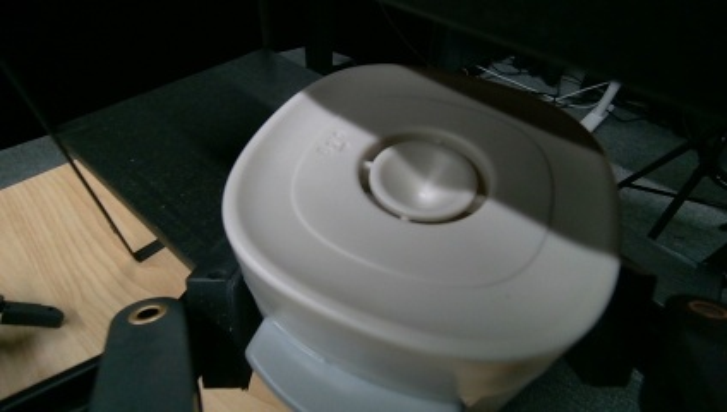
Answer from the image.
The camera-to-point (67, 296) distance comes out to 0.364 meters.
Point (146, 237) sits 0.411 meters from the camera.
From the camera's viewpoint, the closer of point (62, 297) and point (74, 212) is point (62, 297).
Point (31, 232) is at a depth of 0.407 meters.
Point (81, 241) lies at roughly 0.404 meters from the camera.
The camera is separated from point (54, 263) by 0.385 meters.
